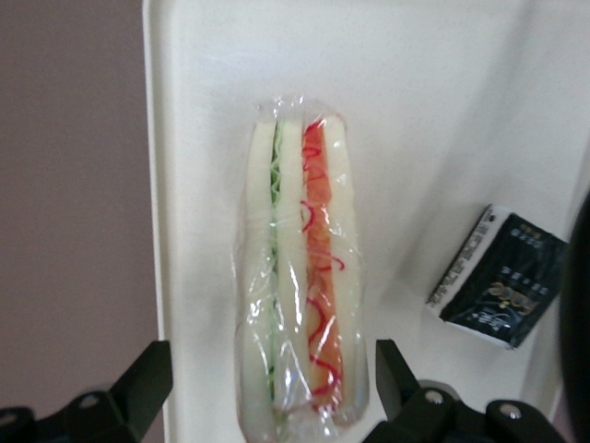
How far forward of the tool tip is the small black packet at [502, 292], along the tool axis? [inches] 1.7 inches.
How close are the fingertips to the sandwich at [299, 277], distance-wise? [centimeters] 3.6 centimeters.
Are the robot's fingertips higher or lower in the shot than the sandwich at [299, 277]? Lower.
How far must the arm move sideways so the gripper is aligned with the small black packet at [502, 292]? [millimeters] Right: 122 millimeters.
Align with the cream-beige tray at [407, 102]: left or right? Right.
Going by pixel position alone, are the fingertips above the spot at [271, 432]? Yes.
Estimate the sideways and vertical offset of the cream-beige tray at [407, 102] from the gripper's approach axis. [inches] Right: 2.7 inches and up: 4.4 inches.
